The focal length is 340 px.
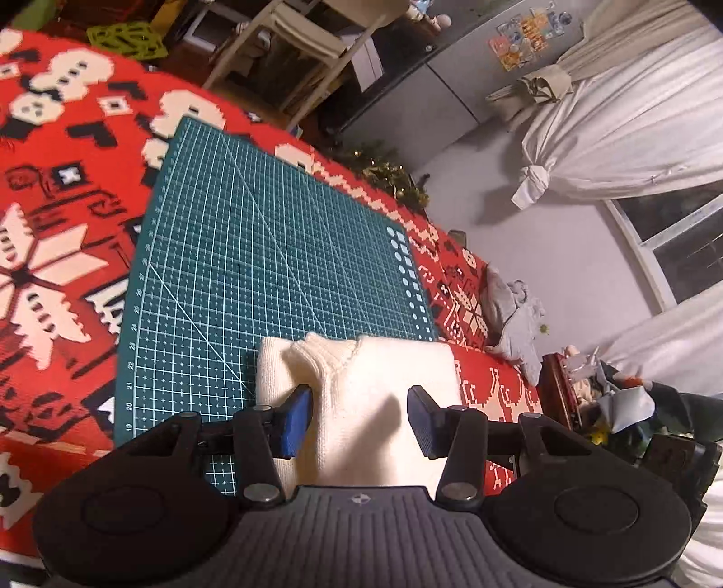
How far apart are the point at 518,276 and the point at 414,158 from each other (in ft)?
2.73

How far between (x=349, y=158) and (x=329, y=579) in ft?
5.02

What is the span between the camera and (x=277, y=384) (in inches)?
6.03

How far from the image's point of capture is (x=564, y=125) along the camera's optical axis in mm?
1133

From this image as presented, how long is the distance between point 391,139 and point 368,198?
52.68 inches

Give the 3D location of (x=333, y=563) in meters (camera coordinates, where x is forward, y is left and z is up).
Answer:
(0.043, 0.005, -0.039)

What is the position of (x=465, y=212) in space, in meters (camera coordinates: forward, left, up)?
(1.592, -0.526, 0.520)

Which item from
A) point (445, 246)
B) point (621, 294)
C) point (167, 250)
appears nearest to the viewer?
point (167, 250)

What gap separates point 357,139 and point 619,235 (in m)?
1.27

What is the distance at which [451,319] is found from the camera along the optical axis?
1.362 ft

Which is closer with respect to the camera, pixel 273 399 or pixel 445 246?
pixel 273 399

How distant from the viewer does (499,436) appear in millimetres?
89

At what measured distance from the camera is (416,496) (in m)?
0.06

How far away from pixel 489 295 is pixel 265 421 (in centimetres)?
48.1

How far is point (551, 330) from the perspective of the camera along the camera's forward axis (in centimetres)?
121.1

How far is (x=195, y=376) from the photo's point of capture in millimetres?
158

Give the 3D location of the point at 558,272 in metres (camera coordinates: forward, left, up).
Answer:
(1.226, -0.820, 0.179)

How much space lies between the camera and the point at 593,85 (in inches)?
39.82

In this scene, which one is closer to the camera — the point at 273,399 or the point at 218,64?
the point at 273,399

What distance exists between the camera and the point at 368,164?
141.7 centimetres

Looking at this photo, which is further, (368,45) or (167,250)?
(368,45)

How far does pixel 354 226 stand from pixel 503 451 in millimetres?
287

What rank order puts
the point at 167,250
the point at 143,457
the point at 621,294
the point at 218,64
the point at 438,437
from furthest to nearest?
the point at 621,294
the point at 218,64
the point at 167,250
the point at 438,437
the point at 143,457
